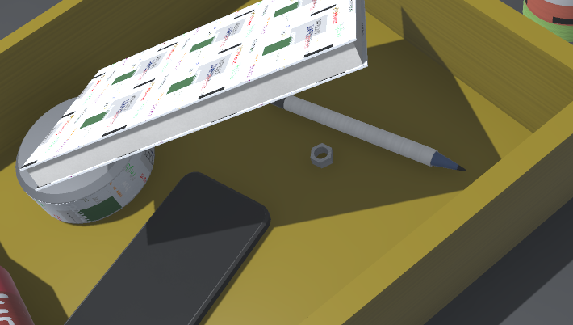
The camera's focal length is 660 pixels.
Estimate how far from the lens the pen at (367,132) is. Answer in a sentence.

Judging by eye, the pen at (367,132) is 405 millimeters from the camera.

Report the depth value at pixel (131,128). Answer in a sentence.

The scene depth at pixel (131,128) is 321 millimeters.

Taking pixel (547,154) as the closer one, how much farther is the nut at (319,150)? Answer in a sentence.

The front-to-back separation from pixel (547,154) back to the nut at (319,150) is 114 millimeters.

Determine whether the book at (211,75) is positioned at a distance of less than 200 millimeters from the camera.

No.

Need the farther of pixel (321,224) and pixel (126,53) from the camera. Answer in a sentence.

Seen from the camera, of pixel (321,224) and pixel (126,53) the further one is pixel (126,53).

Tell me the distance between the camera and pixel (173,18). Answer in a sentence.

Pixel (173,18) is at a depth of 494 millimeters.

Please tell me the depth of pixel (269,279) as seen from the camera. Answer in a sentence.

Pixel (269,279) sits 377 millimeters from the camera.

I'd like to know the distance between the pen at (367,132) and the nut at (319,150). Answer in a sentence.

The segment joining the pen at (367,132) and the nut at (319,150) has a length of 32 millimeters.

